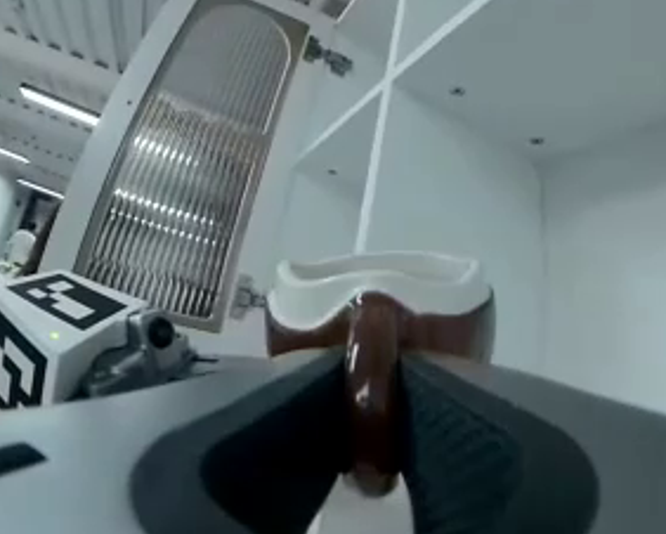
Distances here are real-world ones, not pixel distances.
**Question:** If I drew a straight line from point x=442, y=171 to point x=657, y=105, how long would it be? Roughly is fine.
**Answer:** 23 centimeters

**Question:** If I drew a straight line from point x=374, y=376 to point x=582, y=173, how long would it be? Roughly is fine.
**Answer:** 38 centimeters

**Question:** If I drew a straight line from point x=279, y=109 to point x=513, y=60, how long would it be? Roughly is fine.
**Answer:** 41 centimeters

